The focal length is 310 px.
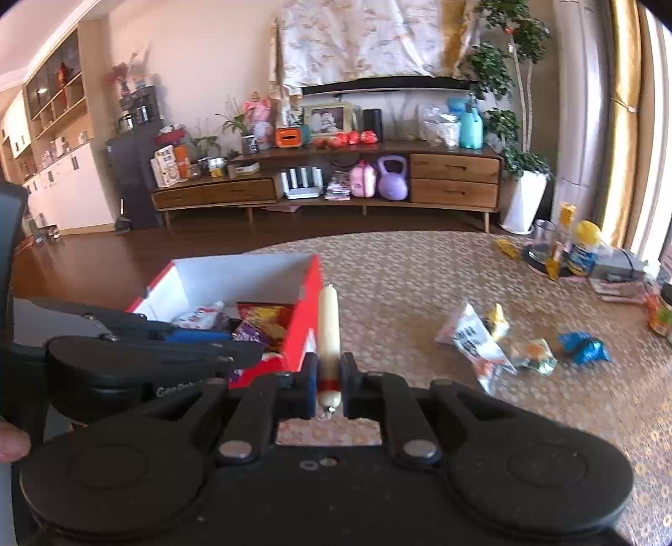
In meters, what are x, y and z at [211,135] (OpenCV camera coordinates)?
(-0.922, -1.179, 2.134)

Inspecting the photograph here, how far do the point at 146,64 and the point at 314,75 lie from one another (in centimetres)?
162.0

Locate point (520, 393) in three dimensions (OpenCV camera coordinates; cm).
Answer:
(25.2, 14.2, 34.1)

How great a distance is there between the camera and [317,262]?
1.546 ft

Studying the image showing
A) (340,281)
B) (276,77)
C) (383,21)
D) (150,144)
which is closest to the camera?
(340,281)

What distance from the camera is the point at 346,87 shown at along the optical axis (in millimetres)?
1646

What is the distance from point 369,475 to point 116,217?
10.945ft

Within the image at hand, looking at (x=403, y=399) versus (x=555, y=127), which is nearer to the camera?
(x=403, y=399)

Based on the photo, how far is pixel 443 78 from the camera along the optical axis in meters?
1.423

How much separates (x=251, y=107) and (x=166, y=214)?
44.18 inches

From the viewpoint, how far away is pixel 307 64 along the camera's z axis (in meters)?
1.600

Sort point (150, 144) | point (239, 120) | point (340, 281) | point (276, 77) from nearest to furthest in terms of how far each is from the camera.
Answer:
point (340, 281), point (276, 77), point (239, 120), point (150, 144)

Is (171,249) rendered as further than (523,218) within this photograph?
Yes

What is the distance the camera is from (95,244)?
8.000ft

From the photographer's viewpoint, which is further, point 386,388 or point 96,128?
point 96,128

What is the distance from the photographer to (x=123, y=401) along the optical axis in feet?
0.297

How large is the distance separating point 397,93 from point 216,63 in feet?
4.369

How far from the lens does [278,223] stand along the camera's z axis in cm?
207.1

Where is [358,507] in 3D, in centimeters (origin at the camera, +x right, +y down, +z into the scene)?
(0.5, 3.6, 4.2)

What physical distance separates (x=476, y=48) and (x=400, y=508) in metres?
1.888

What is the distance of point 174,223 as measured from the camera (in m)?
2.399

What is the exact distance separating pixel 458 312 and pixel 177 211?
2.665 meters

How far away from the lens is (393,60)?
1.399 m
